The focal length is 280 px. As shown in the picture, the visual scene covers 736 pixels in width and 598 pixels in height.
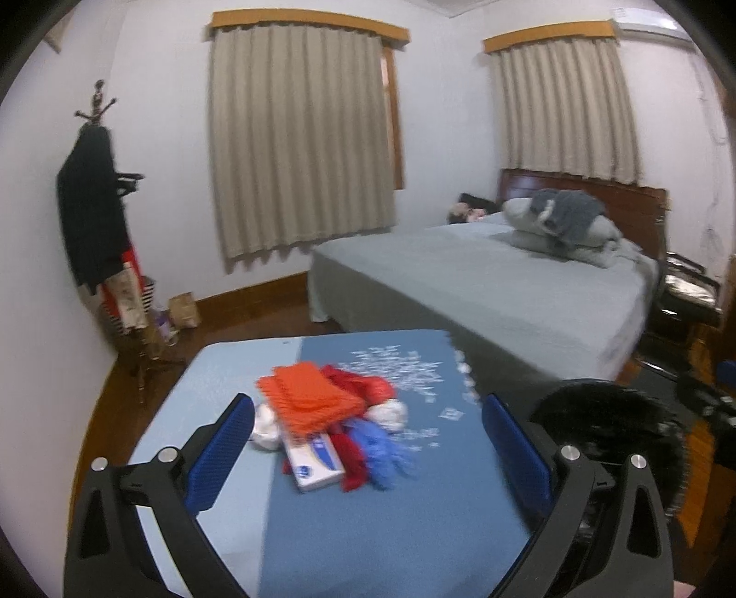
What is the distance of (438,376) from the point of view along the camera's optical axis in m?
0.486

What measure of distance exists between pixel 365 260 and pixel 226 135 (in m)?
1.483

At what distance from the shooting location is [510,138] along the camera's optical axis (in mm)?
2172

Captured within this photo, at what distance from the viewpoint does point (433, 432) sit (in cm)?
37.1

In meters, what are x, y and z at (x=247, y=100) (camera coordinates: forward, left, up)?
(1.523, 0.907, 1.594)

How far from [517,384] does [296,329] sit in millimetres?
1469

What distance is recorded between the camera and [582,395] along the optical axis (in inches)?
14.99

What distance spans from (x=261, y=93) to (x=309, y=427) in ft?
7.559

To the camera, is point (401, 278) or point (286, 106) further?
point (286, 106)

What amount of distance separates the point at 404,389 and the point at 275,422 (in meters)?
0.219

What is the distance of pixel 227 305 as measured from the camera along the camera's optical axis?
2.074 meters

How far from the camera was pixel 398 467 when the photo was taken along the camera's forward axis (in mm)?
322

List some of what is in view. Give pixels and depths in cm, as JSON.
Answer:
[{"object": "grey-sheeted bed", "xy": [506, 284], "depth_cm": 97.0}, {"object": "blue embroidered cloth", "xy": [414, 506], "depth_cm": 26.7}]

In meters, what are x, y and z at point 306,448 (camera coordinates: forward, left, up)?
(0.313, 0.076, -0.167)

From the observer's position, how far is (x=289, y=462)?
1.090ft

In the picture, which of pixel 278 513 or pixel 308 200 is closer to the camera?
pixel 278 513

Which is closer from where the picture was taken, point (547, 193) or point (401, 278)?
point (401, 278)

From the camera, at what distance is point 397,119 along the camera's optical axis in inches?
87.59
